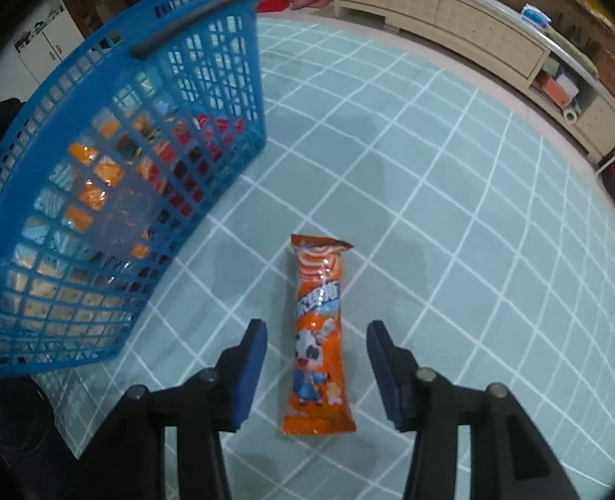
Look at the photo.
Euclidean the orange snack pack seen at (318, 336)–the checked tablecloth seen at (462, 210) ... 131 mm.
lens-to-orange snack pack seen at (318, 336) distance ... 121 mm.
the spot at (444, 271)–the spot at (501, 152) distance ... 139 mm.
